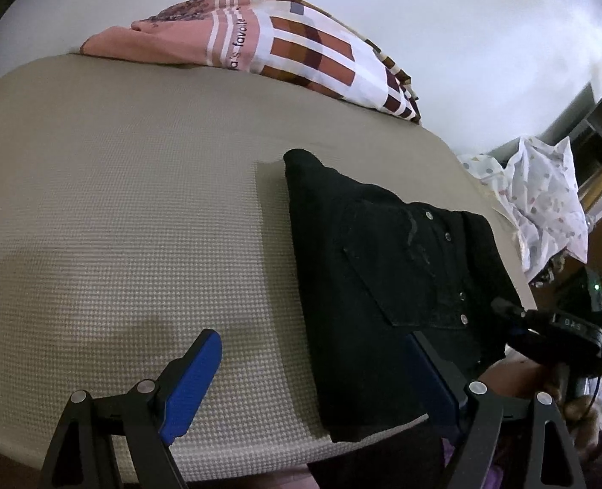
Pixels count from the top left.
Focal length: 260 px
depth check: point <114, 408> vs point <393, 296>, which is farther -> point <393, 296>
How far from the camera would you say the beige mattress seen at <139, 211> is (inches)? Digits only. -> 6.8
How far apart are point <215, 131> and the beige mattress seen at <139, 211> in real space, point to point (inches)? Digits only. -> 5.2
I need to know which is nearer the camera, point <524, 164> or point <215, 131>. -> point <215, 131>
